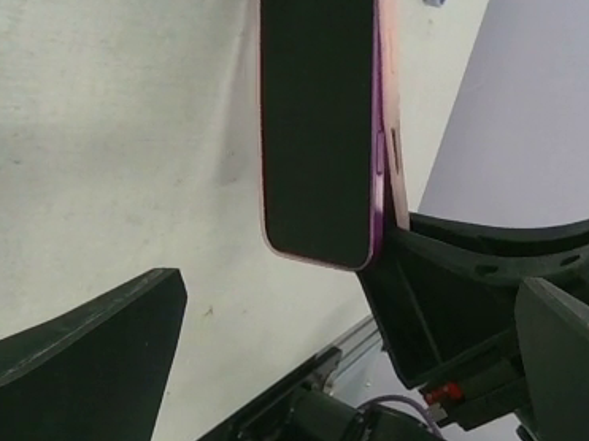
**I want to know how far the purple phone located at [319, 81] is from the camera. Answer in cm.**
The depth is 26.9 cm.

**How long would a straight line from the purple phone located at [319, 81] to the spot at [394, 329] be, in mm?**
Just about 110 mm.

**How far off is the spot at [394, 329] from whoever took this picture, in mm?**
About 258 mm.

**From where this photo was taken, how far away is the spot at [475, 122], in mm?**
It's roughly 751 mm from the lens.

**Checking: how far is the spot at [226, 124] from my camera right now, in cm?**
It's about 32.0 cm away.

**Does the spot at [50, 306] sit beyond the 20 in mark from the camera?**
No

